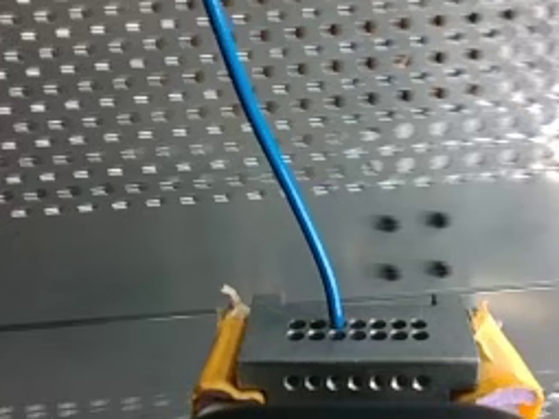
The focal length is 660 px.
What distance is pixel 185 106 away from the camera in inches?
15.47

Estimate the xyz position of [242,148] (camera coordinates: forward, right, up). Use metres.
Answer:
(0.395, -0.022, 0.036)

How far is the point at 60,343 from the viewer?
42.0cm

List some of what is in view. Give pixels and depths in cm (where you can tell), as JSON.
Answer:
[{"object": "blue cable", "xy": [264, 145]}, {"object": "connector", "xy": [358, 345], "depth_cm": 10.9}]

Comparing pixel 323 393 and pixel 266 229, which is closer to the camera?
pixel 323 393

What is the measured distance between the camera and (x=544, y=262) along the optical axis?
1.265 feet

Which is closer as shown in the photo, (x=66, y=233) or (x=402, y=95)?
(x=402, y=95)

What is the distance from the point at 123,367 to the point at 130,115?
154 mm

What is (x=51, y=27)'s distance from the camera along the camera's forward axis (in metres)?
0.39

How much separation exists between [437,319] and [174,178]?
0.30 m

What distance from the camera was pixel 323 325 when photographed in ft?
0.38

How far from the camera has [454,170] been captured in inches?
15.09

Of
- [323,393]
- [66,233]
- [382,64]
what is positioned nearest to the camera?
[323,393]

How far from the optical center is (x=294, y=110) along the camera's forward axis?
388 millimetres

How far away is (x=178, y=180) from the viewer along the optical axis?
40.3cm

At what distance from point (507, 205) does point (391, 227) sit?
70 mm

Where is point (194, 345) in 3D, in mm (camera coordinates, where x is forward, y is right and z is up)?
(413, -53, -84)

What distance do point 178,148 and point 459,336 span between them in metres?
0.31
